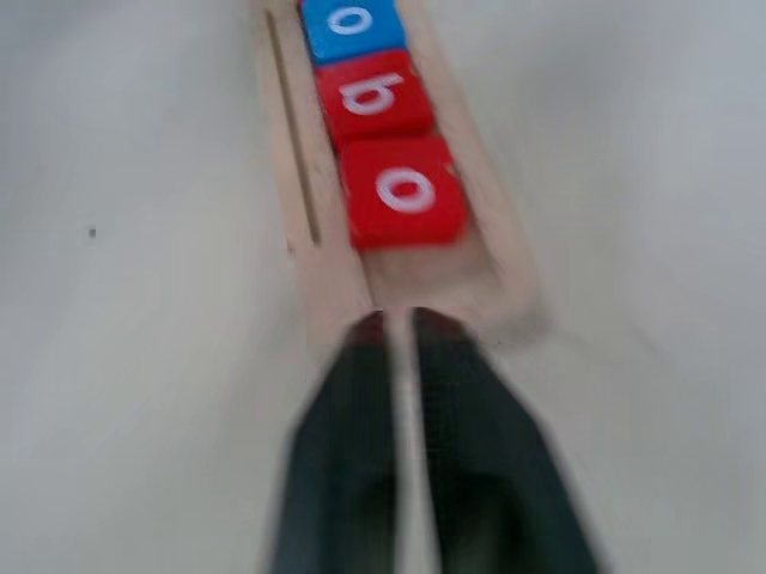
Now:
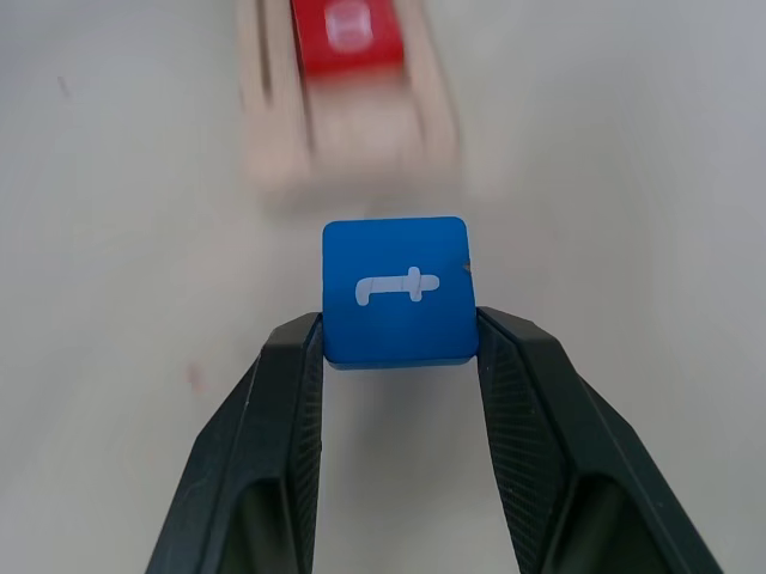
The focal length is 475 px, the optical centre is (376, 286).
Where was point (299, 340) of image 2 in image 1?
on the gripper
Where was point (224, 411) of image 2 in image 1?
on the gripper
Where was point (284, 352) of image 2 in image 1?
on the gripper
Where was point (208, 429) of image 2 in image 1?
on the gripper
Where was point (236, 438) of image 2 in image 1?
on the gripper
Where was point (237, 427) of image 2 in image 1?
on the gripper
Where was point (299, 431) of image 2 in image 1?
on the gripper
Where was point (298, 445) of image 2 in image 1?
on the gripper
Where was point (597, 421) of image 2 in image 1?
on the gripper
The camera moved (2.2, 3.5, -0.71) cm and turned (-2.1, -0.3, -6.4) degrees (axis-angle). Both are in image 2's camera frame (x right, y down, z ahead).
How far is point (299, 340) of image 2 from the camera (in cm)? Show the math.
Match in image 1: it moves with the camera, so can't triangulate
Depth by eye ≈ 7.9 cm
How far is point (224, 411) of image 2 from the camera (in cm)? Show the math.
Match in image 1: it moves with the camera, so can't triangulate
Depth by eye ≈ 6.8 cm
